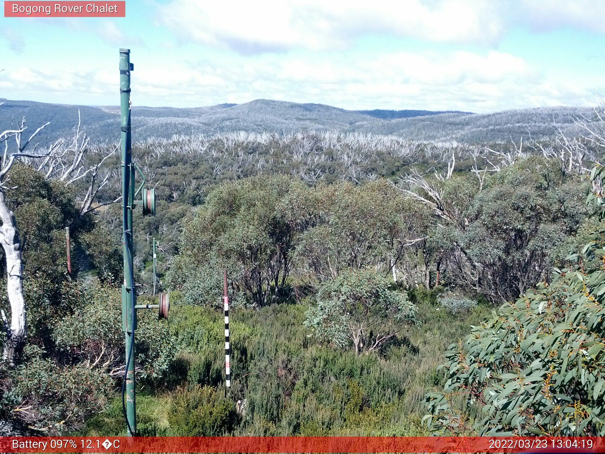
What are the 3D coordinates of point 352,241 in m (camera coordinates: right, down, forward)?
(1.62, 0.48, 15.27)

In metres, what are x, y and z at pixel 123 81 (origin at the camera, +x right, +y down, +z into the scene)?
(-1.80, -1.47, 4.79)

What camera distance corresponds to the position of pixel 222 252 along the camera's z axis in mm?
15086

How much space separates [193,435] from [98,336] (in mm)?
2239

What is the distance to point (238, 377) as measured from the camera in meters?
8.43

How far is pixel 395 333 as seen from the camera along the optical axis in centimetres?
1130

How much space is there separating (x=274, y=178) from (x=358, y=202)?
3398 mm

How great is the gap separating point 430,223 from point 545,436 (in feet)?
47.8

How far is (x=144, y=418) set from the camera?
6.89 metres

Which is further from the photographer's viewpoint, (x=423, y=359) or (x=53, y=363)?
(x=423, y=359)

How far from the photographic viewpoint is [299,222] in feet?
51.7

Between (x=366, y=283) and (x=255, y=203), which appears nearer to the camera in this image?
(x=366, y=283)

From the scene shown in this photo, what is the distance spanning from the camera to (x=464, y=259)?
1966 cm

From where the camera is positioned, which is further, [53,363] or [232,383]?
[232,383]

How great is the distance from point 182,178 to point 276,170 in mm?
12885

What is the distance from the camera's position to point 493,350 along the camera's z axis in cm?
395

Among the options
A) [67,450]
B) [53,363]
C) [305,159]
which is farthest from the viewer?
[305,159]

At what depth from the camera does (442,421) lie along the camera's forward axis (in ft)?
13.8

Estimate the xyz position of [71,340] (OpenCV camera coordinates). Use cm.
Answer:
(-353, 173, 723)

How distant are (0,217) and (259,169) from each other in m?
60.4

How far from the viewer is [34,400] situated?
6062 mm

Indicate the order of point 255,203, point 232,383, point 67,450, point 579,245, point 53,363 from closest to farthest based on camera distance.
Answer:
point 67,450 → point 53,363 → point 232,383 → point 579,245 → point 255,203

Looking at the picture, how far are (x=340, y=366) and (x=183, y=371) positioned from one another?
2.89 m
